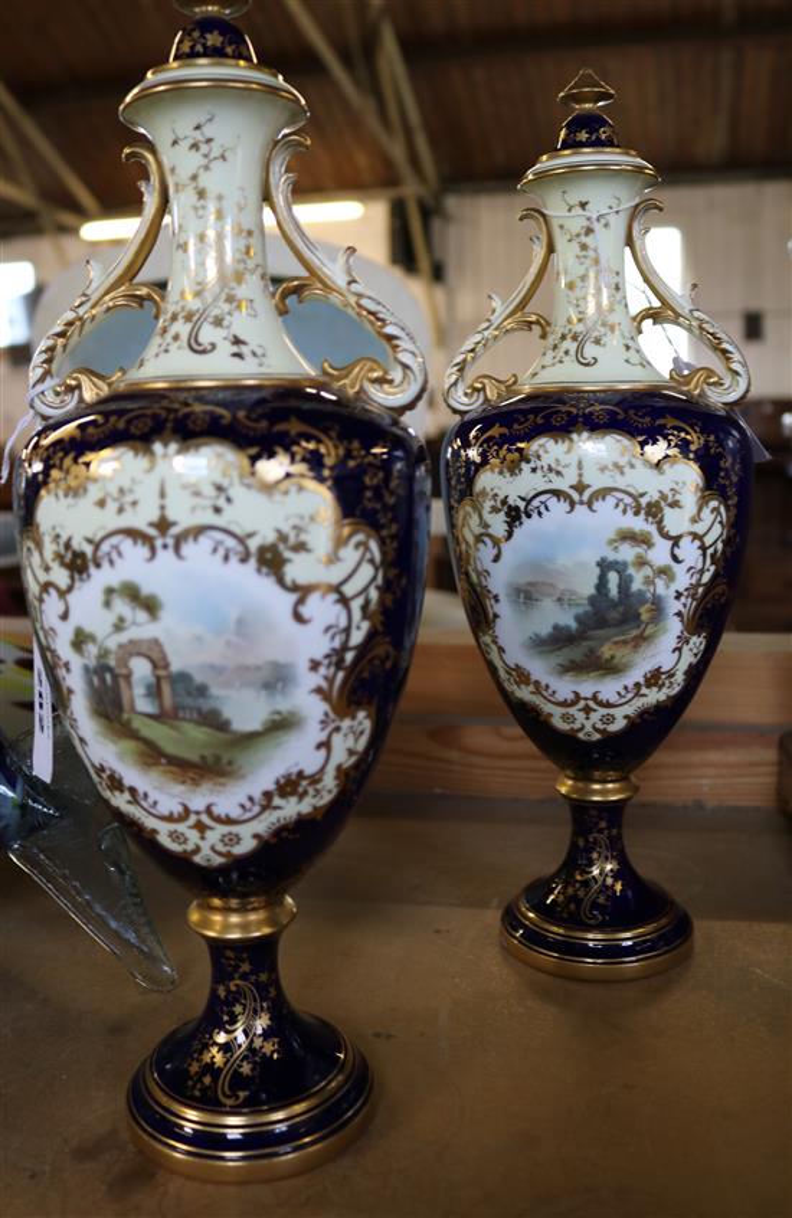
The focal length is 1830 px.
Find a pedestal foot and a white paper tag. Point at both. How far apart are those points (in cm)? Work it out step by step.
Pedestal foot: pixel (248, 1070), depth ≈ 69.9 cm
White paper tag: pixel (42, 720), depth ≈ 74.4 cm
Gap across the image ≈ 15.7 cm
Depth gap = 74.4 - 69.9 = 4.5 cm
Straight-line distance = √(gap across the image² + depth gap²) = √(15.7² + 4.5²) = 16.3 cm
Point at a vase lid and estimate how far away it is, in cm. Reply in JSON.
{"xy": [588, 134], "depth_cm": 80.4}
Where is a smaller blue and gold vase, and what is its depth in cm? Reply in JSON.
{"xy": [595, 537], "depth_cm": 77.6}
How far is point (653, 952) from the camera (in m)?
0.826
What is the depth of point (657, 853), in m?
0.972
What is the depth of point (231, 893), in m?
0.695
